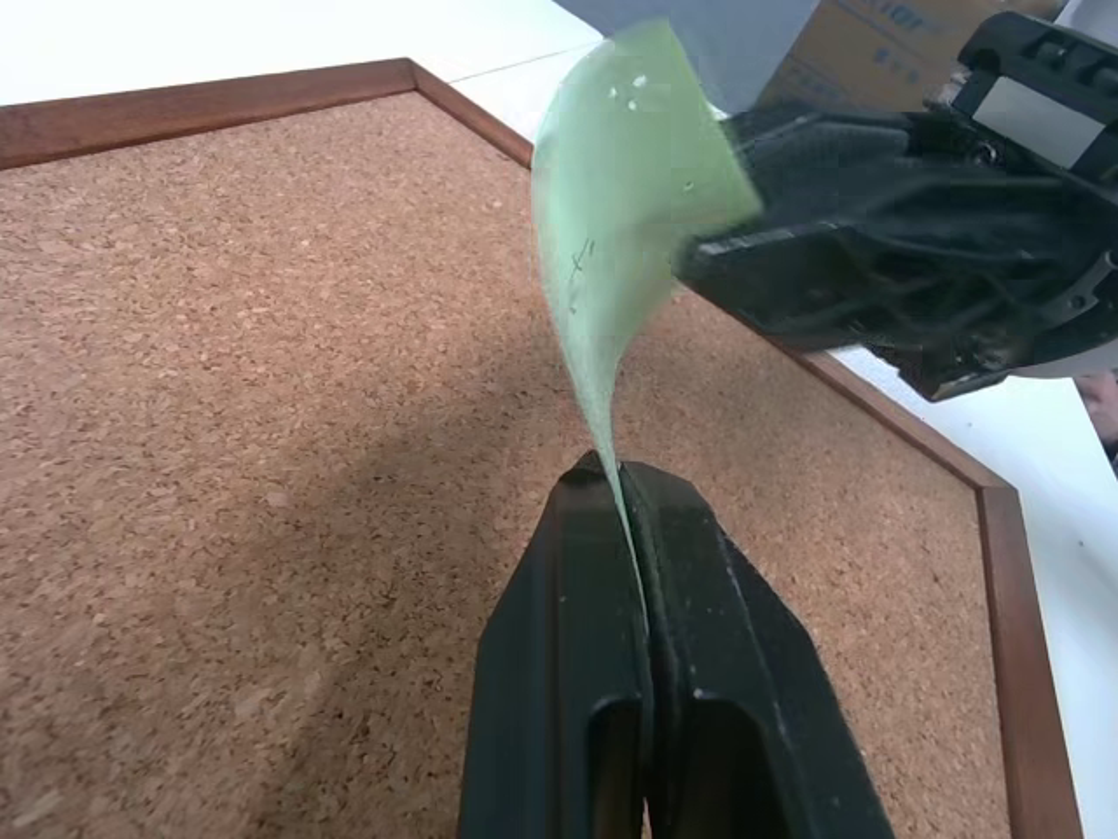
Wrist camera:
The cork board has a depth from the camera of 13.5 centimetres.
